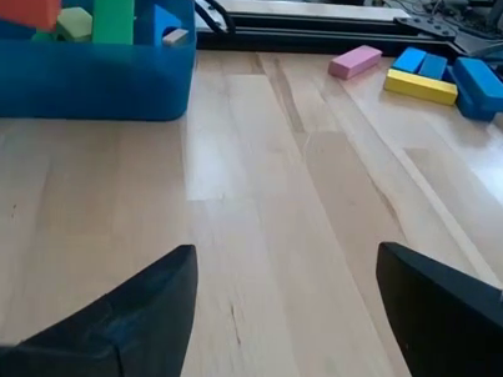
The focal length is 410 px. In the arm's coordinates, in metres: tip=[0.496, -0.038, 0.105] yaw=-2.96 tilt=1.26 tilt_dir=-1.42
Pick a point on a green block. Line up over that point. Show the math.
Green block: pixel (114, 0)
Going straight down, the gripper lands: below the picture
Error right in the picture ~ -0.111 m
Error up in the picture ~ 0.255 m
Picture right, in the arm's axes = (cos(yaw), sin(yaw)) = (cos(-2.96), sin(-2.96)) = (-0.984, -0.181)
Picture up, in the arm's axes = (-sin(yaw), cos(yaw)) = (0.181, -0.984)
Move = error right * picture right + error up * picture up = -0.111 * (-0.984, -0.181) + 0.255 * (0.181, -0.984) = (0.155, -0.231) m
Goal = tip + move = (0.496, -0.038) + (0.155, -0.231) = (0.651, -0.269) m
Distance to move = sqrt(0.155**2 + (-0.231)**2) = 0.278 m
Already lined up (within 0.02 m)? 0.278 >= 0.02, so no
